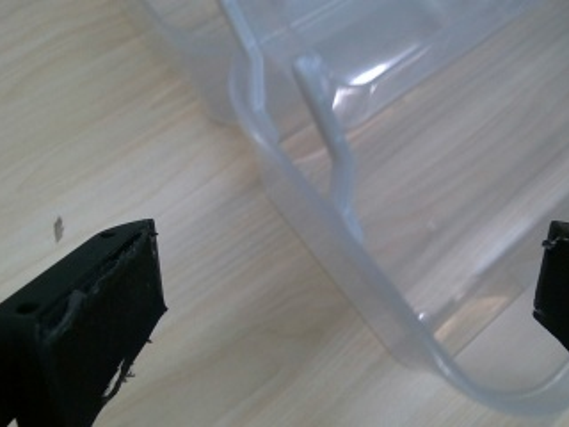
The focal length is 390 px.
> Tell me the distance from the viewpoint to the spot at pixel (68, 230). (in centimeters) Round it.
25 cm
> What distance is there between the spot at pixel (432, 328) and the spot at pixel (68, 230) (centimeters)? Round it.
23 cm
> Depth difference? the spot at pixel (79, 120) vs. the spot at pixel (93, 330). (in centimeters) Round it.
20 cm
> Checking: how far is the spot at pixel (152, 200) from my camera right now (centimeters)? Round it.
26 cm
> If I drew a straight line from the spot at pixel (79, 120) to the spot at pixel (93, 330), how long would it be (centimeters)? Round it.
25 cm
> Depth reading at the spot at pixel (432, 328) (centimeters)? Round it.
23 cm
